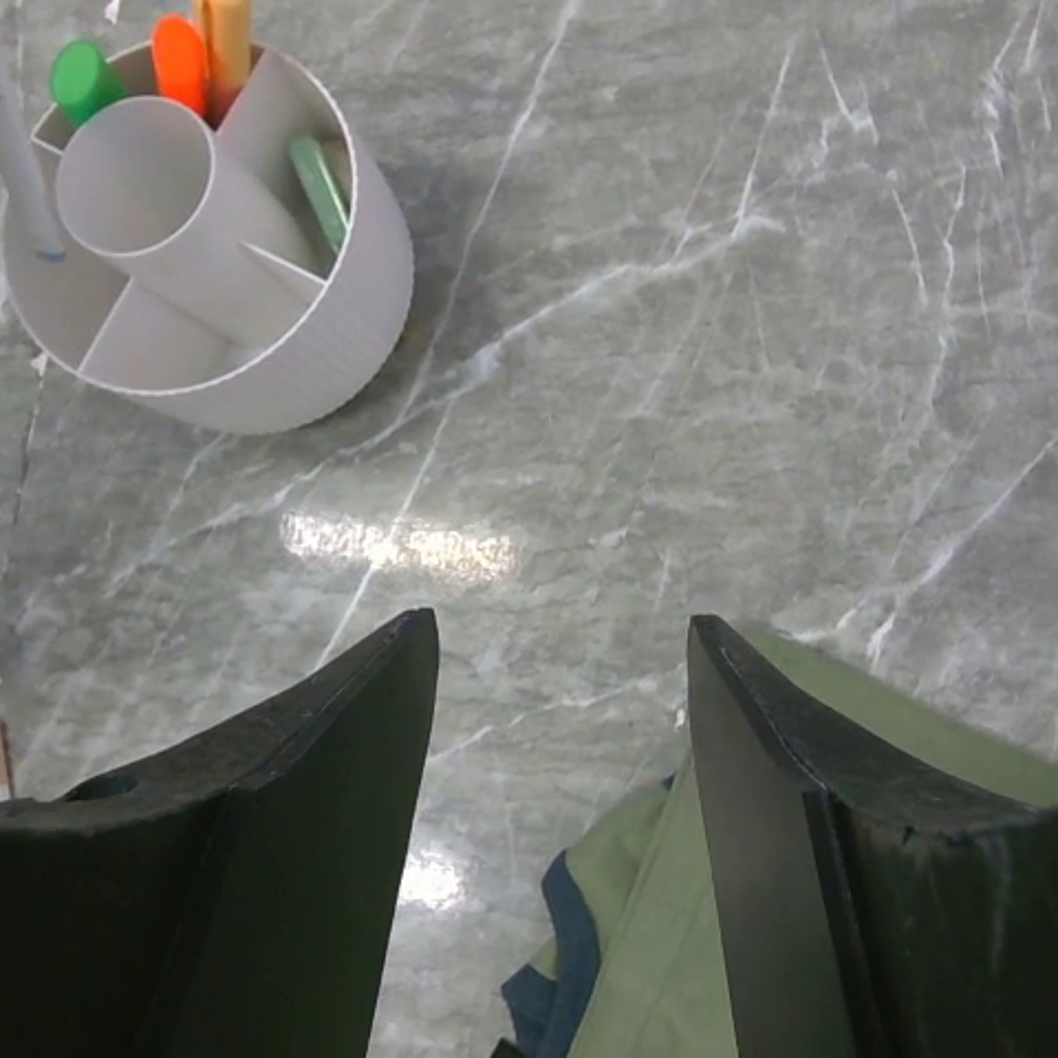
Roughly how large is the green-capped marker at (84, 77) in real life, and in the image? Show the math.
Physical span ≈ 2.3 cm
Edges: (53, 98), (107, 63)
Span in the image = sqrt((107 - 53)^2 + (98 - 63)^2) = 64 px
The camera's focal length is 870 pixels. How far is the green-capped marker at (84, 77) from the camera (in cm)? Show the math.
Distance from the camera = focal length * physical span / span in the image = 870 * 2.3 / 64 = 31.3 cm
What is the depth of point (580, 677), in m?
0.38
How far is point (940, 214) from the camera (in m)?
0.39
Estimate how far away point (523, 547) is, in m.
0.39
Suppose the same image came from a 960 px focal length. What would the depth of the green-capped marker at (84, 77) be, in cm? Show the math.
Distance from the camera = focal length * physical span / span in the image = 960 * 2.3 / 64 = 34.5 cm
